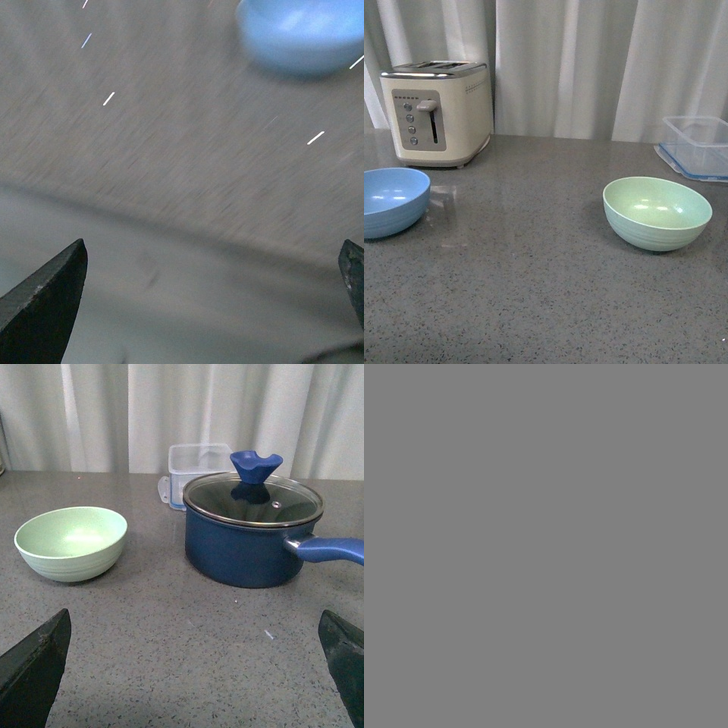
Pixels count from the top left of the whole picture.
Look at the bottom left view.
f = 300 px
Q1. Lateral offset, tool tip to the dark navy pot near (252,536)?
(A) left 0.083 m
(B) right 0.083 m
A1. (B)

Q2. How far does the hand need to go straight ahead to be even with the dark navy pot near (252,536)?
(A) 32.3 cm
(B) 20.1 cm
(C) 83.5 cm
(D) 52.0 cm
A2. (B)

